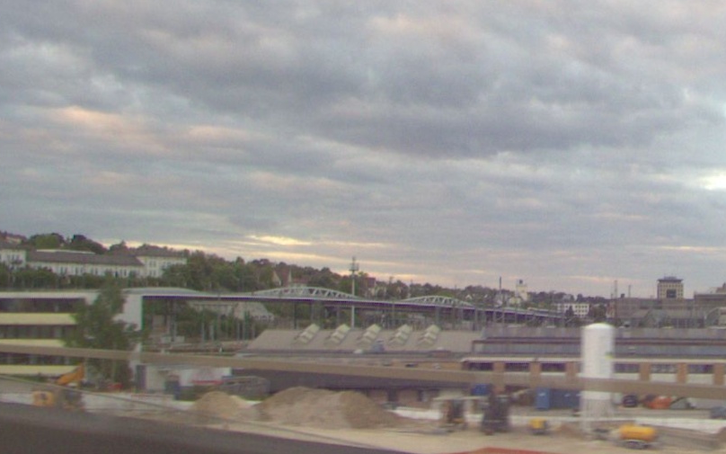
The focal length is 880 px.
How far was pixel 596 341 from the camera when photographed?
236 ft

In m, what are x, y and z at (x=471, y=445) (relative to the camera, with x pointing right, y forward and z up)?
(8.27, 65.45, -15.75)

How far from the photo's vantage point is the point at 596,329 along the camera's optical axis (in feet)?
236

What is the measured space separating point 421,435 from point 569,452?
1371cm

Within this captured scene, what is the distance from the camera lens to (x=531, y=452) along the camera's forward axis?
188 ft

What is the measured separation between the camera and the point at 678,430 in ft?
229

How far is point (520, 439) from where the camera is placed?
228 ft

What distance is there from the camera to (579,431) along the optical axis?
7095 cm

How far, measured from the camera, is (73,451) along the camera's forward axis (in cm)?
513

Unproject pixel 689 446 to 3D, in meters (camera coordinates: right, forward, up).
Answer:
(25.14, 64.00, -16.28)

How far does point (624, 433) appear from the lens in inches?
2535

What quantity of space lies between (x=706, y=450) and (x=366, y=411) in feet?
98.1

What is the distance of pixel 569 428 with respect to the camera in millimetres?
73508

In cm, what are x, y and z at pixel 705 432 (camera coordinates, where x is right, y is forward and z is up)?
(2805, 6780, -1620)

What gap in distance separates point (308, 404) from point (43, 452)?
7557 centimetres
